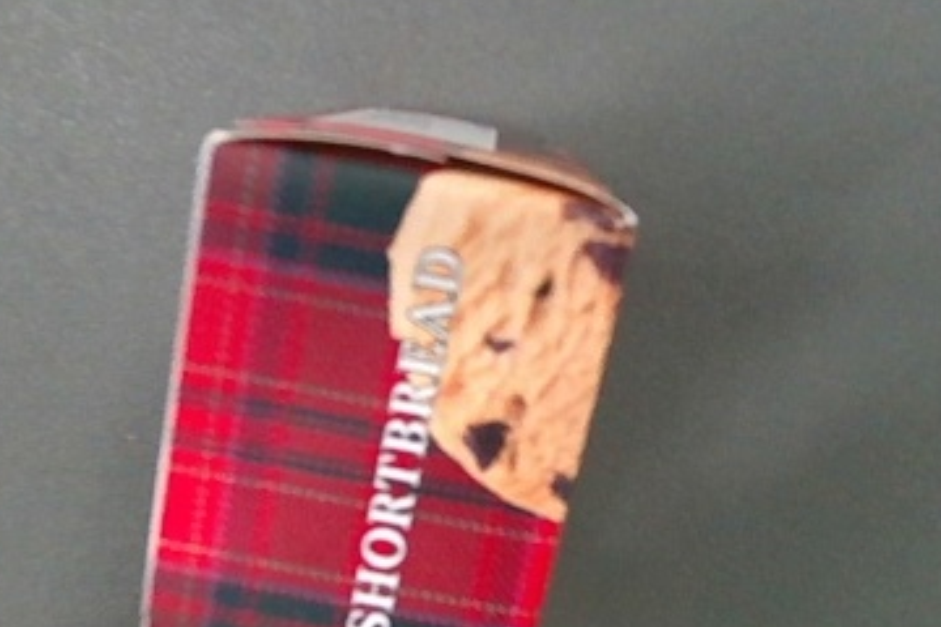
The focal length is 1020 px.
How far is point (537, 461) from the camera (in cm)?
10.8
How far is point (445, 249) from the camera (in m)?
0.10
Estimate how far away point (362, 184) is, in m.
0.10
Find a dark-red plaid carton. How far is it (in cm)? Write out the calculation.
Location: (346, 604)
Edges: (152, 525), (549, 579)
Size in the image = √((549 - 152)² + (579 - 525)²) = 401 px
Real size ≈ 4.4 cm
Distance from the camera = focal length × real size / size in the image = 1020 × 4.4 / 401 = 11.2 cm
